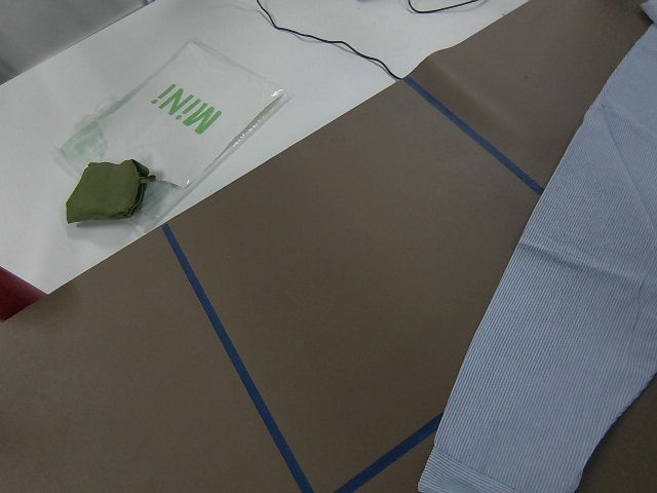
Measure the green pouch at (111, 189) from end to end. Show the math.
Physical span ≈ 12.6 cm
Opposite edges: (72, 193), (144, 187)
Span in pixels = sqrt((144 - 72)^2 + (193 - 187)^2) = 72 px
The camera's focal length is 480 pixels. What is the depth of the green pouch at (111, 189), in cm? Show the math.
Depth = focal length * physical span / span in pixels = 480 * 12.6 / 72 = 84.0 cm
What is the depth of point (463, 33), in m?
0.873
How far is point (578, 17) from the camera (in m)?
0.695
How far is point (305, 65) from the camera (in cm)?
90.4
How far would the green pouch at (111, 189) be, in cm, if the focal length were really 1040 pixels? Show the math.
Depth = focal length * physical span / span in pixels = 1040 * 12.6 / 72 = 182.0 cm
